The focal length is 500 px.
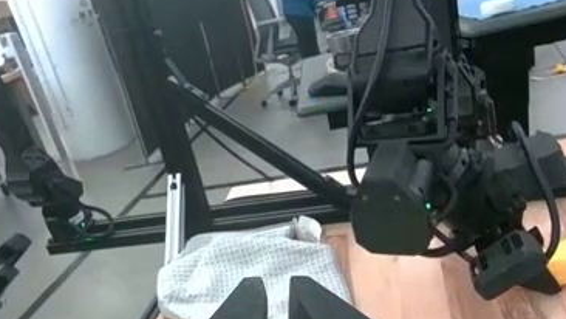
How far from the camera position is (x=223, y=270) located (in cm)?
59.0

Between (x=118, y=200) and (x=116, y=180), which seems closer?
(x=118, y=200)

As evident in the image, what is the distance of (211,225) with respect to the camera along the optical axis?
28.80 inches

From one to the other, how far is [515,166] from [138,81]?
45.3cm

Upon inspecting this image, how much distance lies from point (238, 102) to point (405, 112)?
15.391 ft

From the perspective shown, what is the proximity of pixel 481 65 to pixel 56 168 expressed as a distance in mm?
791

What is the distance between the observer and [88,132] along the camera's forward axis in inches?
166.27

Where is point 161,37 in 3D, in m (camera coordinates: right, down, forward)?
(-0.160, -0.158, 0.658)

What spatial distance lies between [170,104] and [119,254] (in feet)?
7.329

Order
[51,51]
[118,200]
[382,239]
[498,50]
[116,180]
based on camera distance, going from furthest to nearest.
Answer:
1. [51,51]
2. [116,180]
3. [118,200]
4. [498,50]
5. [382,239]

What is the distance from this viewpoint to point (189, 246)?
0.662m

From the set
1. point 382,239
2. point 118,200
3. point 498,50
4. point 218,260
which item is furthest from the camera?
point 118,200

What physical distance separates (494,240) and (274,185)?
44.7cm

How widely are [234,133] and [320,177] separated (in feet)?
0.430

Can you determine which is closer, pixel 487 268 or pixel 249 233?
pixel 487 268

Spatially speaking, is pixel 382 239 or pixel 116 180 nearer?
pixel 382 239

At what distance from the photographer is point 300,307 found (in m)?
0.091

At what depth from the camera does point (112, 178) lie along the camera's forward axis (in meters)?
3.667

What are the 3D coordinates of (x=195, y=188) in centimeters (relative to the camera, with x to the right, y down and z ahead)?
(-12.6, 4.1, 71.2)

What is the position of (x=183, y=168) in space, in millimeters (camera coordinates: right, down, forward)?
(-142, 12, 700)

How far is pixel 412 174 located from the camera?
0.383 metres

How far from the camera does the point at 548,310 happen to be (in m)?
0.463

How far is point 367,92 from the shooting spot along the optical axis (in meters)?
0.410
